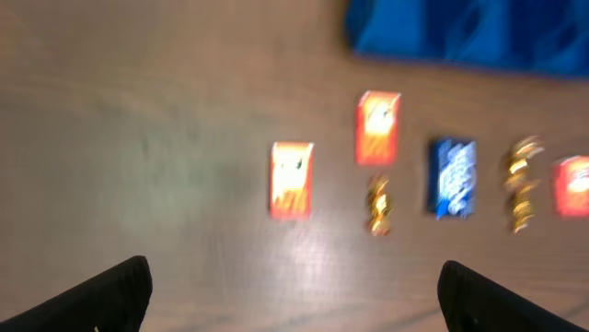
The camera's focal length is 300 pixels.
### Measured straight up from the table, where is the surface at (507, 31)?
Its height is 0.028 m.

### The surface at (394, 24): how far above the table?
It's 0.034 m up.

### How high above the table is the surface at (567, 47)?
It's 0.044 m up.

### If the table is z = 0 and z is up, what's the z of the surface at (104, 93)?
It's 0.000 m up.

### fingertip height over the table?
The tips are 0.189 m up.

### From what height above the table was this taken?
It's 0.285 m up.

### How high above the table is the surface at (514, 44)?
Its height is 0.029 m.

